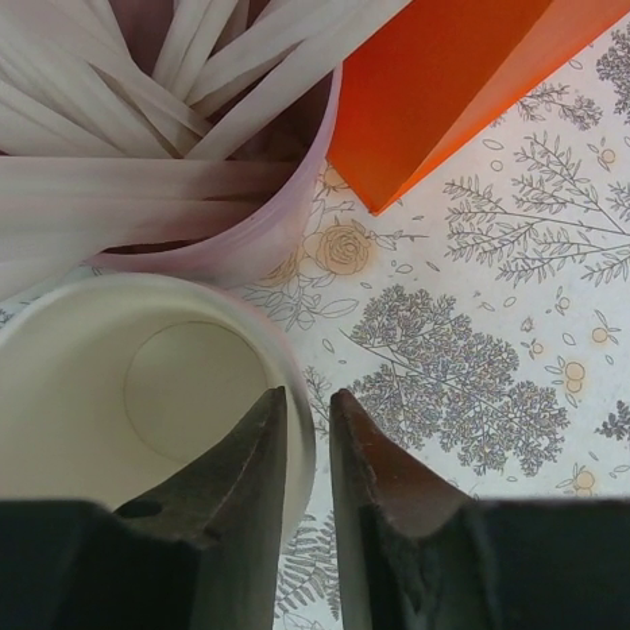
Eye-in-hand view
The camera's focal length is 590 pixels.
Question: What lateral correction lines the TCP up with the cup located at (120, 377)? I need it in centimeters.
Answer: 7.5 centimetres left

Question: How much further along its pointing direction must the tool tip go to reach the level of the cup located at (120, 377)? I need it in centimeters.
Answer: ~5.3 centimetres

